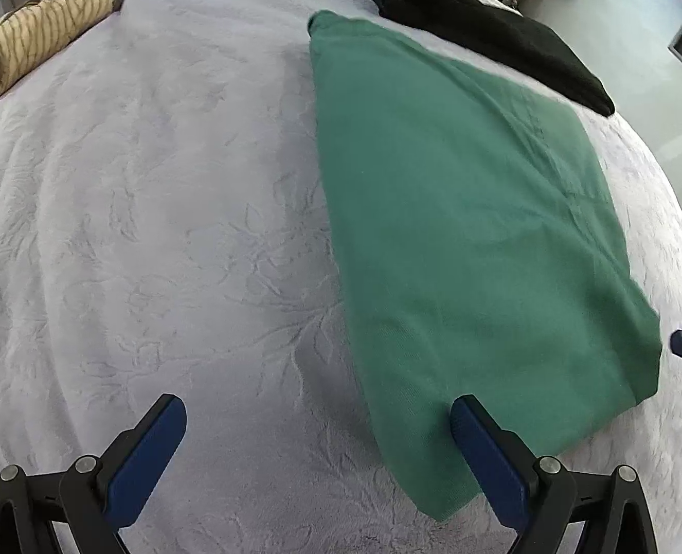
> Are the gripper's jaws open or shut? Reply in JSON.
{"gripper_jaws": "open"}
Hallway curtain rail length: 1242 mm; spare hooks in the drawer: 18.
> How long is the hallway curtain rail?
1242 mm
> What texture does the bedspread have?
Embossed floral pattern
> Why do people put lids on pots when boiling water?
A lid traps heat, so the water boils faster.
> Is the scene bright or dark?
Bright
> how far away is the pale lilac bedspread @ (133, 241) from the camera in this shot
Around 17.7 cm
